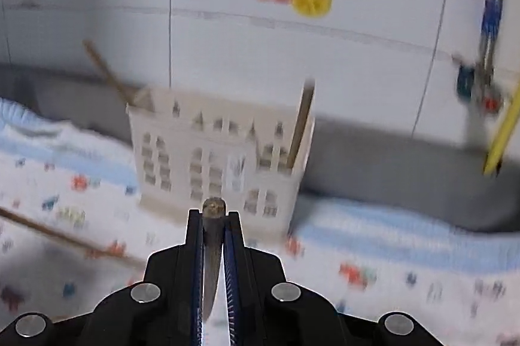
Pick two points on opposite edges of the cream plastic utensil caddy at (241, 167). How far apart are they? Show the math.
Real span ~ 18.7 cm
Endpoints: (133, 149), (301, 177)
Apparent span = sqrt((301 - 133)**2 + (177 - 149)**2) = 170 px
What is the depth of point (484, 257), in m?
0.354
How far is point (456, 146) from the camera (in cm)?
39.4
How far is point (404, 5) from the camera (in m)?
0.352
